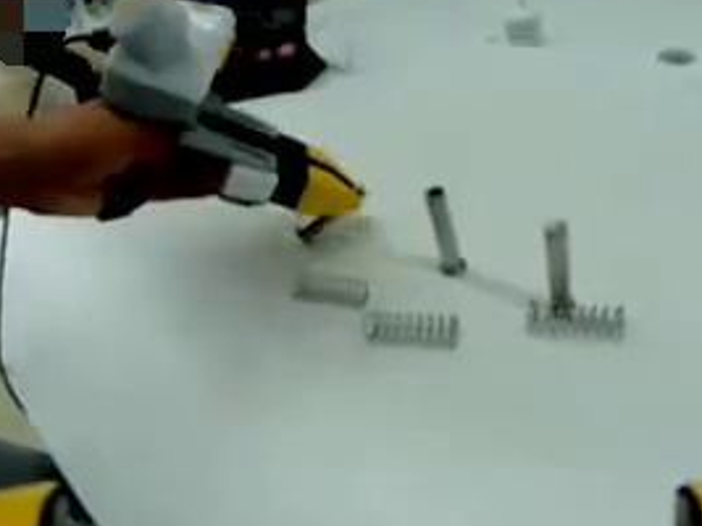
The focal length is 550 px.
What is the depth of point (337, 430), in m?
0.267
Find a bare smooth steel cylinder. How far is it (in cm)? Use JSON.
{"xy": [432, 195], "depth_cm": 30.7}
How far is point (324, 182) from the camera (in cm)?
34.9
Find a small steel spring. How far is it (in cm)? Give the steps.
Position in the image: (385, 327)
Edge pixels: (363, 328), (458, 331)
Size in pixels = √((458 − 363)² + (331 − 328)²) = 95 px
Actual size ≈ 5.5 cm
Depth = focal length × actual size ÷ size in pixels = 550 × 5.5 ÷ 95 = 31.8 cm
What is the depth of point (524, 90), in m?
0.492
